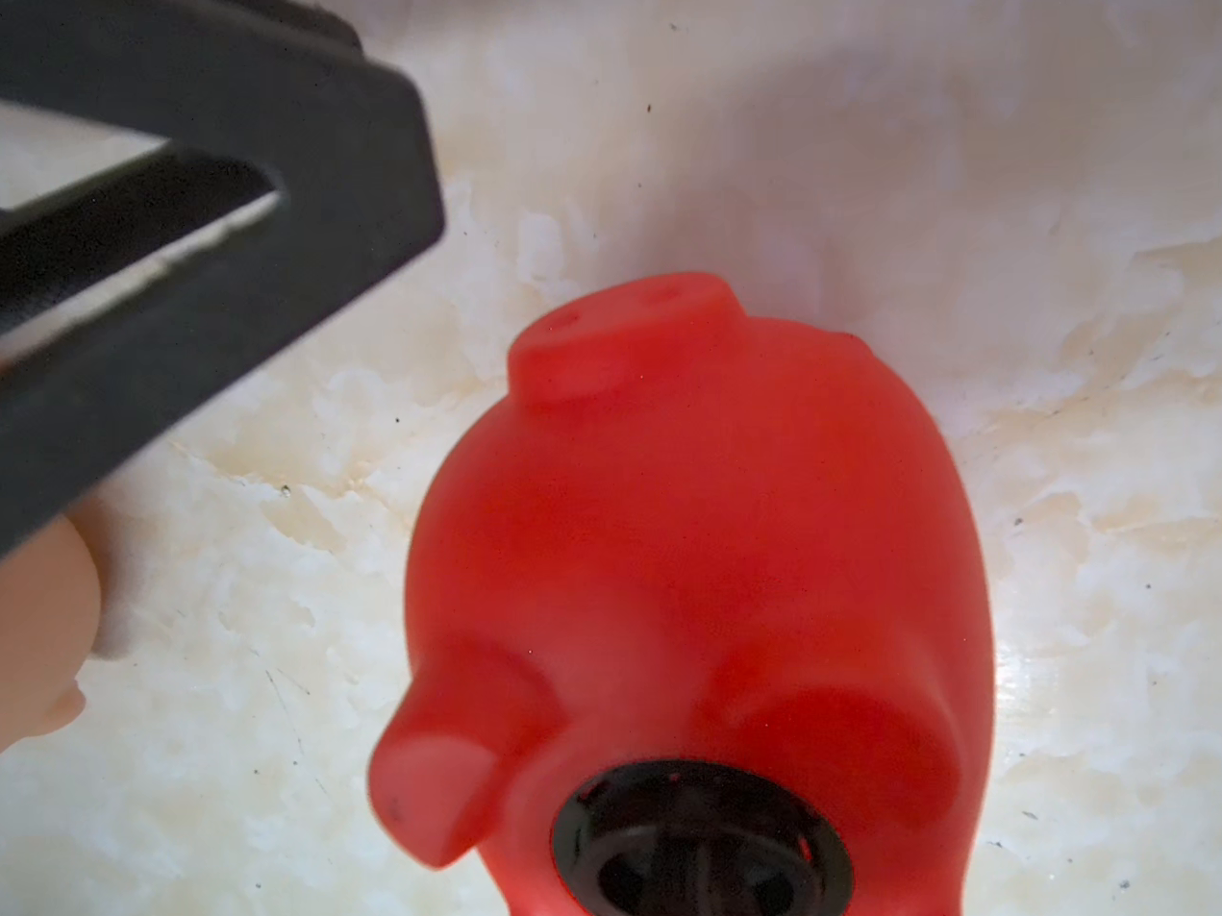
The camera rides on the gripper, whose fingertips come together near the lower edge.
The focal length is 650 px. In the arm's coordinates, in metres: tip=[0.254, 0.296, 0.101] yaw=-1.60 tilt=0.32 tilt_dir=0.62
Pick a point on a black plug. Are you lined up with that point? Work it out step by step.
Black plug: pixel (586, 848)
Going straight down, the gripper lands at: (767, 620)
Offset right in the image ≈ -0.015 m
Offset up in the image ≈ 0.006 m (measured in the arm's xy plane; from this camera angle, the point appears below the landing spot)
Image right, in the arm's axes = (cos(yaw), sin(yaw)) = (cos(-1.60), sin(-1.60)) = (-0.029, -1.000)
Image up, in the arm's axes = (-sin(yaw), cos(yaw)) = (1.000, -0.029)
Move = offset right × image right + offset up × image up = -0.015 × (-0.029, -1.000) + 0.006 × (1.000, -0.029) = (0.006, 0.015) m
Goal = tip + move = (0.254, 0.296) + (0.006, 0.015) = (0.260, 0.311) m
Distance to move = √(0.006² + 0.015²) = 0.016 m
Lined up (within 0.02 m)? 0.016 < 0.02, so yes
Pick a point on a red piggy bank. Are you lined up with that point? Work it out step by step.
Red piggy bank: pixel (697, 544)
Going straight down, the gripper lands at: (767, 620)
Offset right in the image ≈ 0.000 m
Offset up in the image ≈ 0.047 m
Image right, in the arm's axes = (cos(yaw), sin(yaw)) = (cos(-1.60), sin(-1.60)) = (-0.029, -1.000)
Image up, in the arm's axes = (-sin(yaw), cos(yaw)) = (1.000, -0.029)
Move = offset right × image right + offset up × image up = 0.000 × (-0.029, -1.000) + 0.047 × (1.000, -0.029) = (0.047, -0.001) m
Goal = tip + move = (0.254, 0.296) + (0.047, -0.001) = (0.301, 0.295) m
Distance to move = √(0.047² + (-0.001)²) = 0.047 m
Lined up (within 0.02 m)? 0.047 ≥ 0.02, so no
